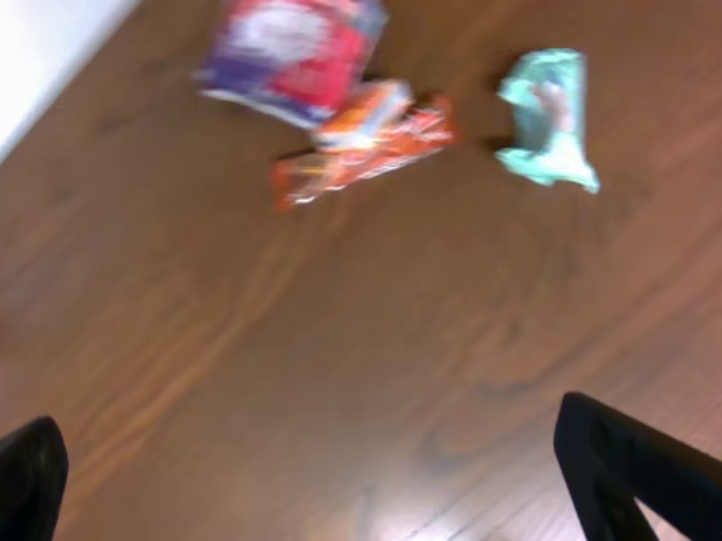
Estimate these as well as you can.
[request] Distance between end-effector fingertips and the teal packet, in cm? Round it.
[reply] Around 43 cm, I'd say.
